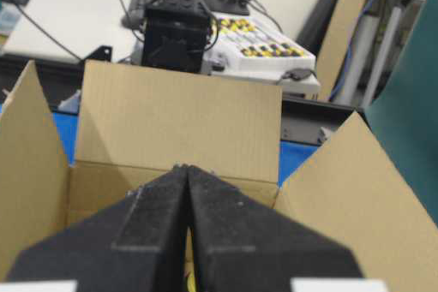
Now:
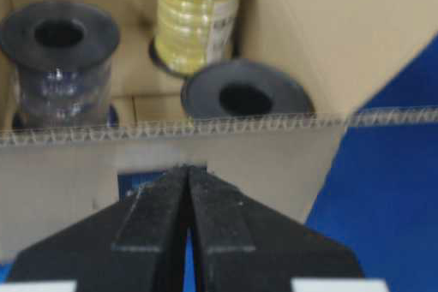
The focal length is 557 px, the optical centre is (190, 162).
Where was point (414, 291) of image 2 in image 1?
out of view
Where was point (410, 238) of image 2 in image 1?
out of view
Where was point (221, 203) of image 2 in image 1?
on the gripper
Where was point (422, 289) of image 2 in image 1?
out of view
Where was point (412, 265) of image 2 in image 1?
out of view
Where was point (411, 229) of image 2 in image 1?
out of view
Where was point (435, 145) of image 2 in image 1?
out of view
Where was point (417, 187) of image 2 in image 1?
out of view
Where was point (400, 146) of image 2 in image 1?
out of view
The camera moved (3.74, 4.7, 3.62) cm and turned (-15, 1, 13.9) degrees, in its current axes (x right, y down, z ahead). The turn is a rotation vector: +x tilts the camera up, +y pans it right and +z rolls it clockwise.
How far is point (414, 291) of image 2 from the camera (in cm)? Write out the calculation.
Same point in image 1: out of view, so can't triangulate
Depth ≈ 33.8 cm
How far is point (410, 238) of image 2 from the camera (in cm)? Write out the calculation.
Same point in image 1: out of view, so can't triangulate
Depth ≈ 36.6 cm
